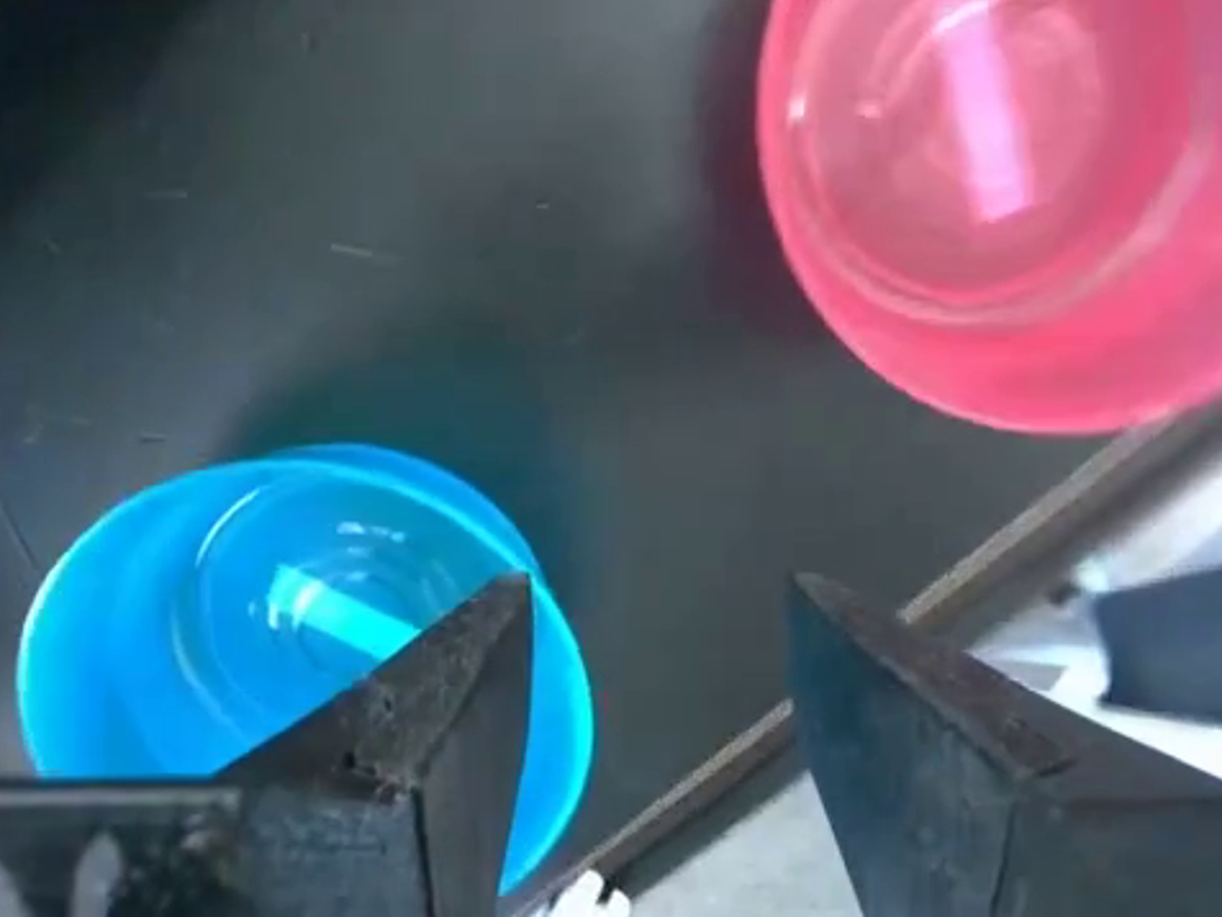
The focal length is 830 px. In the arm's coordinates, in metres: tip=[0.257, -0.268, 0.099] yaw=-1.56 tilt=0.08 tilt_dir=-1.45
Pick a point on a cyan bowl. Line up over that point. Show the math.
Cyan bowl: at (270, 633)
Where the gripper would land: (595, 406)
Offset right in the image ≈ -0.086 m
Offset up in the image ≈ -0.061 m
Image right, in the arm's axes = (cos(yaw), sin(yaw)) = (cos(-1.56), sin(-1.56)) = (0.011, -1.000)
Image up, in the arm's axes = (-sin(yaw), cos(yaw)) = (1.000, 0.011)
Move = offset right * image right + offset up * image up = -0.086 * (0.011, -1.000) + (-0.061) * (1.000, 0.011) = (-0.062, 0.085) m
Target = tip + move = (0.257, -0.268) + (-0.062, 0.085) = (0.195, -0.183) m
Distance to move = sqrt((-0.062)^2 + 0.085^2) = 0.105 m
Already lined up (within 0.02 m)? 0.105 >= 0.02, so no
